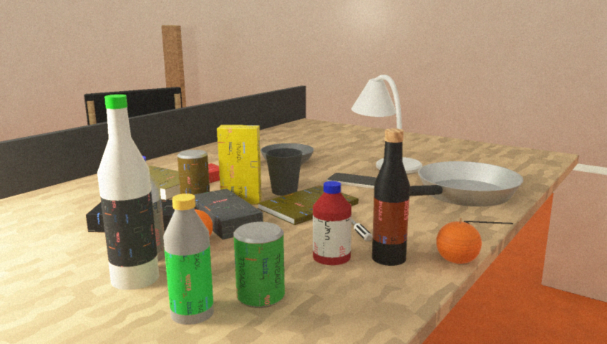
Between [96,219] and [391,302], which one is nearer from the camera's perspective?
[391,302]

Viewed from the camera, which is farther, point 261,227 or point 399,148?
point 399,148

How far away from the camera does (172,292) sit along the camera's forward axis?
0.738m

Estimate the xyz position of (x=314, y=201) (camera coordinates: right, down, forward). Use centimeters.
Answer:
(2.5, 6.5, 119.0)

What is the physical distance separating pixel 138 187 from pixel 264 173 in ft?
2.160

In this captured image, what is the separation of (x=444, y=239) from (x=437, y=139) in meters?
0.966

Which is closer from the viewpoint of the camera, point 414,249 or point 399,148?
point 399,148

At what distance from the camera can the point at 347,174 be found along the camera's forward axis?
1401mm

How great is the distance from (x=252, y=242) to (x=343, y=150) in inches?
37.95

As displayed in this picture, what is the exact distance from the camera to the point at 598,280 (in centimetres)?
222.7

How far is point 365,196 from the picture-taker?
1261 mm

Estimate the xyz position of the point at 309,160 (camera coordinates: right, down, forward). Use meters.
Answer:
(0.018, -0.035, 1.570)

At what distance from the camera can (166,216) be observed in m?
1.045

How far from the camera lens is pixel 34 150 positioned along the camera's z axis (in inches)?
51.26

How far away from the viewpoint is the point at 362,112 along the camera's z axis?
1.520m

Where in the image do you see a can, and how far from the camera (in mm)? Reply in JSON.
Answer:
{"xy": [259, 264], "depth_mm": 762}

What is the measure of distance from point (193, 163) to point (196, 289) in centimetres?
46.3

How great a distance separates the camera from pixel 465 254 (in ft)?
2.905

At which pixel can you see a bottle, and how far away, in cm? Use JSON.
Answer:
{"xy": [331, 226], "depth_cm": 89.6}

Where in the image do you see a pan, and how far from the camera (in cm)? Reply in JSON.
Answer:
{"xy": [467, 180], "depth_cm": 135.4}
